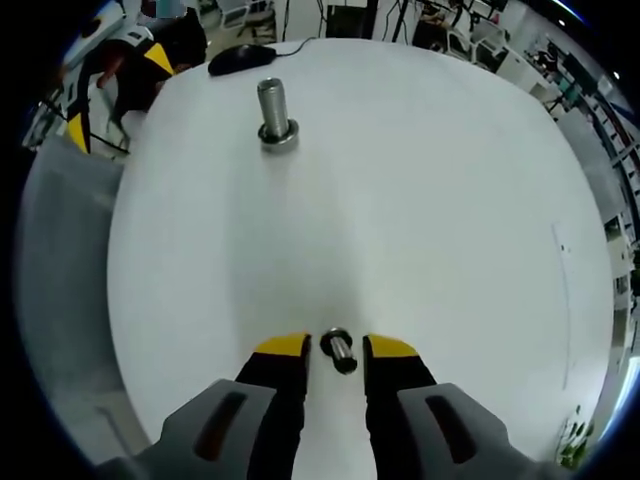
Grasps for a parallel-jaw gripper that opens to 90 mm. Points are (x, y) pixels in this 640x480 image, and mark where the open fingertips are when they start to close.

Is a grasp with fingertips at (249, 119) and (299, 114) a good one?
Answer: Yes

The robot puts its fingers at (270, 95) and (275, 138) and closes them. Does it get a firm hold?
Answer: Yes

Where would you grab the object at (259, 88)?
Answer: [[256, 101], [302, 126]]

